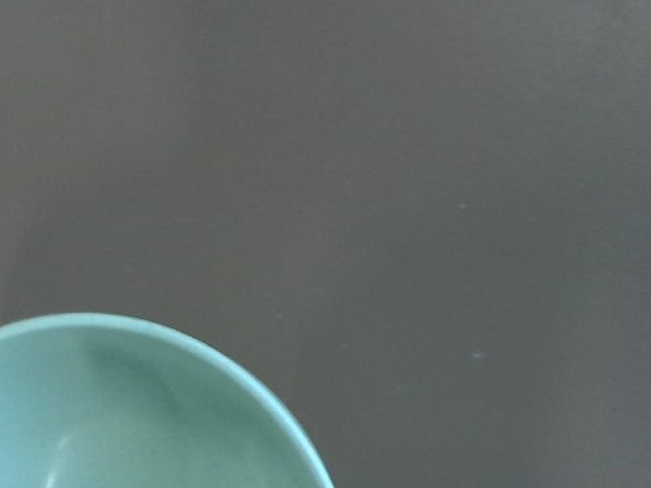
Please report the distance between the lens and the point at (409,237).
23.8 cm
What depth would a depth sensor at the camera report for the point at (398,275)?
23.8 cm
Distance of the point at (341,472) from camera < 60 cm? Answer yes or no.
yes
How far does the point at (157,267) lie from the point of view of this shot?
25.5 cm
